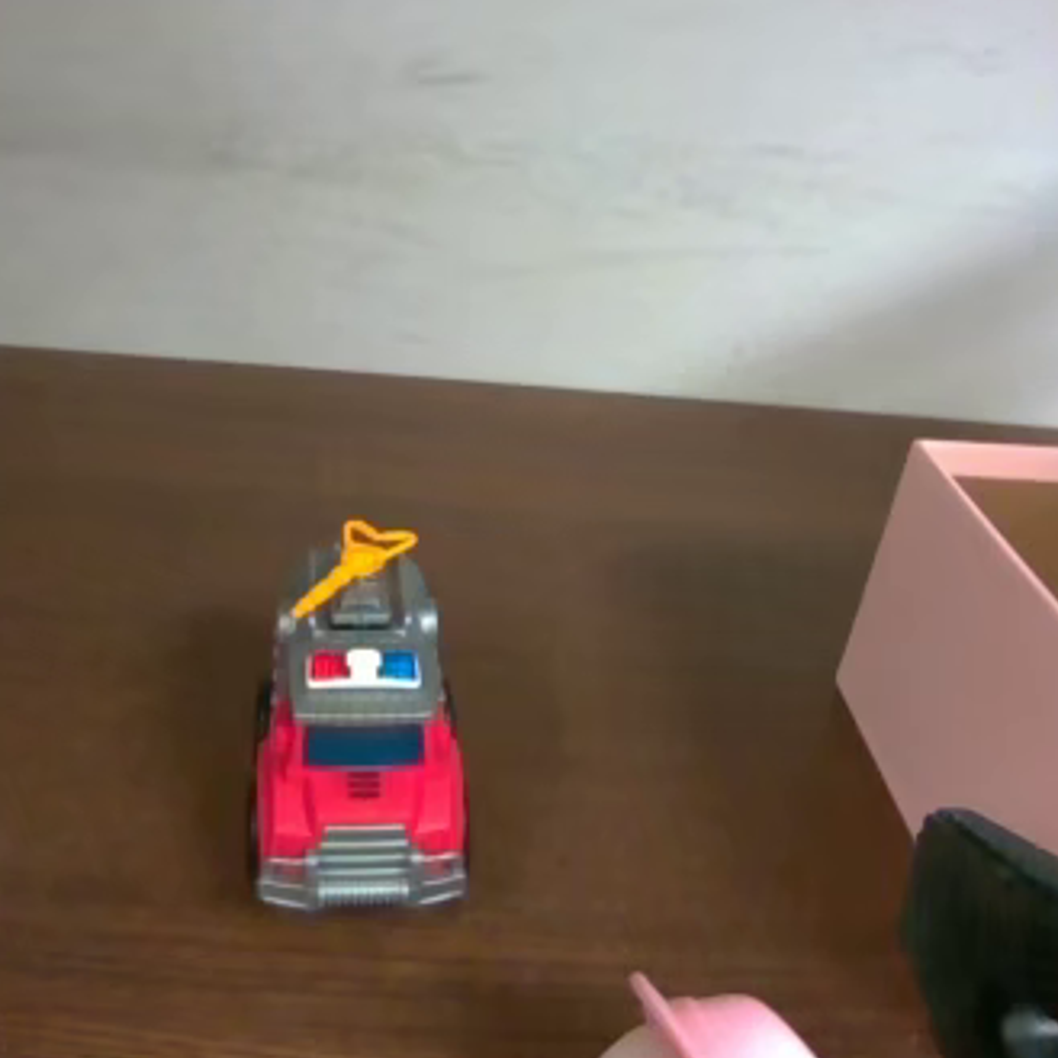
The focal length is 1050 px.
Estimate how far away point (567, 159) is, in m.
0.569
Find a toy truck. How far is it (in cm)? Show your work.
Pixel: (358, 834)
Edges: (360, 525), (360, 905)
Size in pixels = 905 - 525 = 380 px
True size ≈ 10.7 cm
Depth = focal length · true size / size in pixels = 1050 · 10.7 / 380 = 29.6 cm
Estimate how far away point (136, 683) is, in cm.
37.7
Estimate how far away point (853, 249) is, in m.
0.580
